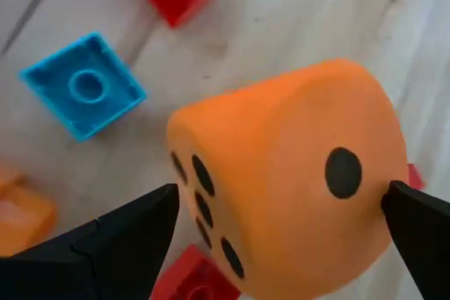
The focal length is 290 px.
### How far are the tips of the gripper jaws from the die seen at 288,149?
3.0 centimeters.

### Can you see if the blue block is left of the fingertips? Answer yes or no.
Yes.

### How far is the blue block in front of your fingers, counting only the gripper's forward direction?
1.7 centimeters.

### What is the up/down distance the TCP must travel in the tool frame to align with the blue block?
4.1 centimeters up.

